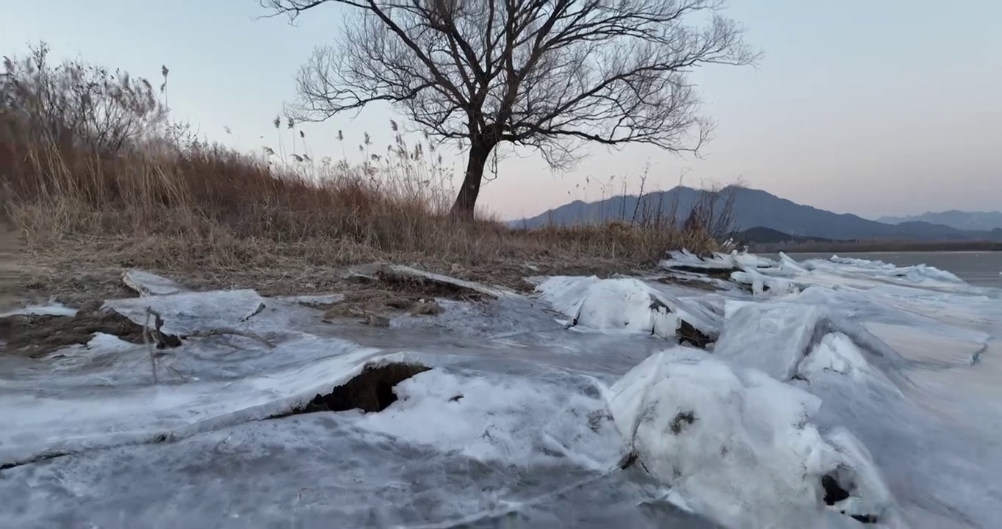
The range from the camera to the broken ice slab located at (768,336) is 3.348 m.
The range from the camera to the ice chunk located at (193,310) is 3.739 m.
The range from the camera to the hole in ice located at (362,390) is 2.704 m.
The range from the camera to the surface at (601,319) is 4.446 m.
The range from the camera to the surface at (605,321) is 4.432 m.
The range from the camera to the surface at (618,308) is 4.501 m.
